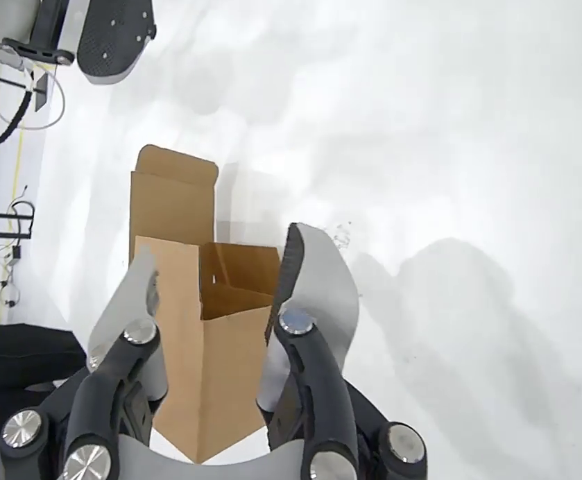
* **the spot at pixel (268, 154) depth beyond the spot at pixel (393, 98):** 49mm
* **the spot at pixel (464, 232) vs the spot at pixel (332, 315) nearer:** The spot at pixel (332, 315)
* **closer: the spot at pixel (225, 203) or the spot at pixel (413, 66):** The spot at pixel (413, 66)
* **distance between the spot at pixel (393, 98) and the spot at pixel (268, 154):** 91mm
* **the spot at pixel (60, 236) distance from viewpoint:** 482mm
